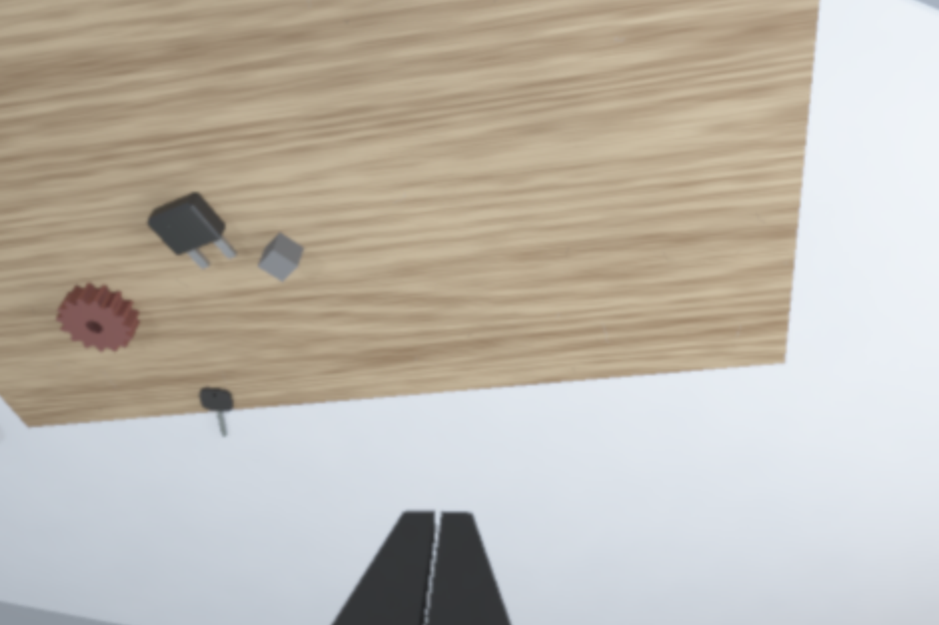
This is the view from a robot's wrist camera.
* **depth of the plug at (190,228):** 0.520 meters
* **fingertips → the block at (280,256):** 0.427 meters
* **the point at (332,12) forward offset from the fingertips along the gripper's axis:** 0.360 meters
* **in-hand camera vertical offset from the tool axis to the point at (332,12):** 0.039 meters up
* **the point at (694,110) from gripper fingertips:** 0.389 meters
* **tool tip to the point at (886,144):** 0.438 meters
